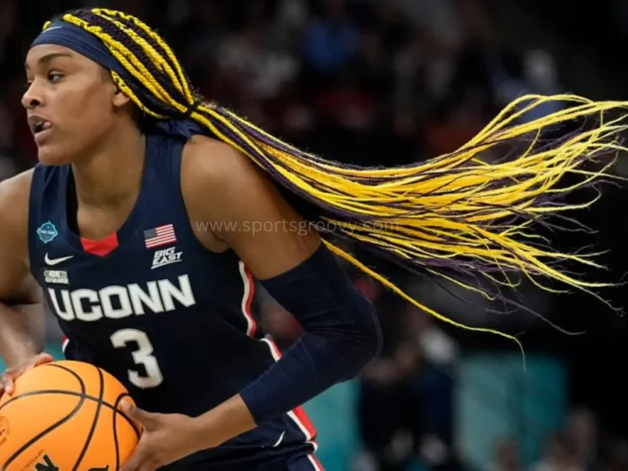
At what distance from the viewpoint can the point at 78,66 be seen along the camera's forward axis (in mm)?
6586

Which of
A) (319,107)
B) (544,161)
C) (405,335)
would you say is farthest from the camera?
(319,107)

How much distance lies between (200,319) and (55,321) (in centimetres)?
886

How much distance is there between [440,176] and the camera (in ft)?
24.2

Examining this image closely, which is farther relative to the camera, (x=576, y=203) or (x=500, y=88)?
(x=500, y=88)

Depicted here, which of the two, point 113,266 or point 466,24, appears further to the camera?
point 466,24

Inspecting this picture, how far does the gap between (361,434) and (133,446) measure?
8.83 m

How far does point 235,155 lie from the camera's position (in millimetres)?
6737

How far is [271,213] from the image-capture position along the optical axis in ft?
21.7

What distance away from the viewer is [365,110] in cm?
1942

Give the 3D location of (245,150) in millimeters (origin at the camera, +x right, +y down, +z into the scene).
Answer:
(-187, -232, 6870)

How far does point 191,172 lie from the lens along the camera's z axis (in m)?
6.66

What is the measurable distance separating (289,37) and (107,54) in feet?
44.5

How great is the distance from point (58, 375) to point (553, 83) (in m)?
14.3

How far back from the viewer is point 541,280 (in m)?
17.0

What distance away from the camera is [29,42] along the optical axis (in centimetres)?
1872

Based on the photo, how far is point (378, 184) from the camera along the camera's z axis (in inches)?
286

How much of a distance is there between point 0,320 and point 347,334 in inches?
58.6

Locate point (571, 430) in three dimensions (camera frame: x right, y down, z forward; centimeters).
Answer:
(171, 129, 1662)

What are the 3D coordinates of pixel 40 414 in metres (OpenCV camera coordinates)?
(-0.70, 0.46, 6.37)

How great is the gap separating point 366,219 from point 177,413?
78cm

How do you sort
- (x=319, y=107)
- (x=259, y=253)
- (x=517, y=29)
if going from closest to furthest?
(x=259, y=253) < (x=319, y=107) < (x=517, y=29)

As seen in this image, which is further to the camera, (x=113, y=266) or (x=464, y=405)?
(x=464, y=405)
